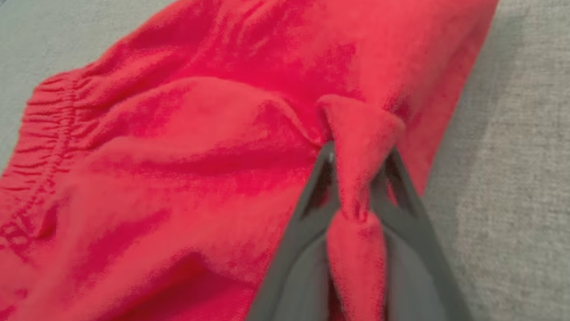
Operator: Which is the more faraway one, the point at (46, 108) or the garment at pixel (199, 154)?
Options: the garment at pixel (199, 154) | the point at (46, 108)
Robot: the point at (46, 108)
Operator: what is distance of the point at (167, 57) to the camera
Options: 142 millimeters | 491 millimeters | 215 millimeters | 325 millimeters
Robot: 142 millimeters
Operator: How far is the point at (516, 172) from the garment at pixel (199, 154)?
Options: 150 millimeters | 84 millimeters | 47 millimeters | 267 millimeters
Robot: 84 millimeters
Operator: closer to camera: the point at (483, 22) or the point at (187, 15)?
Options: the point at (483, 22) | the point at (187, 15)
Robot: the point at (483, 22)
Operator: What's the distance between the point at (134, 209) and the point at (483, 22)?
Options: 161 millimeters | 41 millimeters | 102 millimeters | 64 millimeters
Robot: 102 millimeters
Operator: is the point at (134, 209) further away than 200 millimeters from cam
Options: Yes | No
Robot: No
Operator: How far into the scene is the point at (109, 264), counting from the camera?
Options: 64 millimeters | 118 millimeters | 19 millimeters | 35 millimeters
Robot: 118 millimeters
